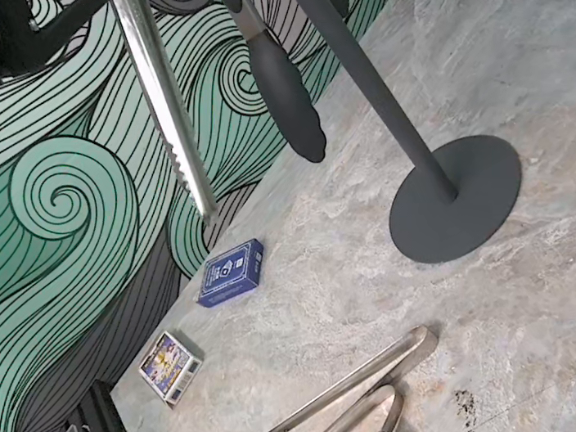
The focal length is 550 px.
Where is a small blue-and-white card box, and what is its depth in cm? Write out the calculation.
Position in the image: (229, 275)
Edges: (200, 290), (262, 259)
Size in pixels = sqrt((262 - 200)^2 + (290 - 259)^2) = 69 px
True size ≈ 9.2 cm
Distance = focal length * true size / size in pixels = 550 * 9.2 / 69 = 73.3 cm
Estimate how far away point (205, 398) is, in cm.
63.3
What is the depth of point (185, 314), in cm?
74.4
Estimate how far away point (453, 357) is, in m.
0.467
